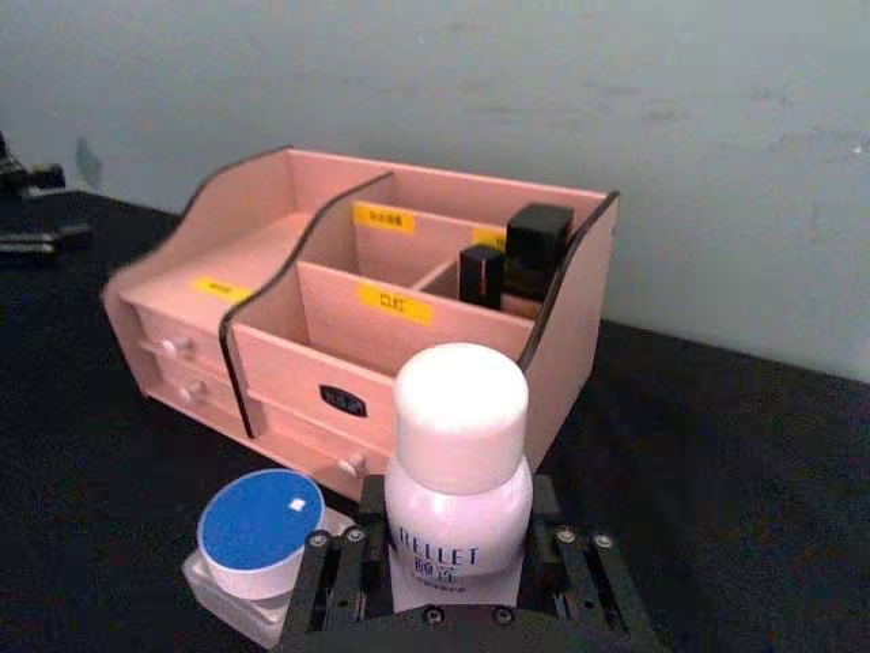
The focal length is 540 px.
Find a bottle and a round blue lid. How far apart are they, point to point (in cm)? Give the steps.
Bottle: pixel (457, 483), depth ~ 12.7 cm
Round blue lid: pixel (261, 517), depth ~ 23.4 cm
Difference in the image plane ~ 9.3 cm
Depth difference = 23.4 - 12.7 = 10.7 cm
Distance = sqrt(difference in the image plane**2 + depth difference**2) = sqrt(9.3**2 + 10.7**2) = 14.2 cm
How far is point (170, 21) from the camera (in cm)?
56.4
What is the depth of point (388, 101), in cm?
48.2
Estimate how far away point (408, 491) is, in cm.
13.5
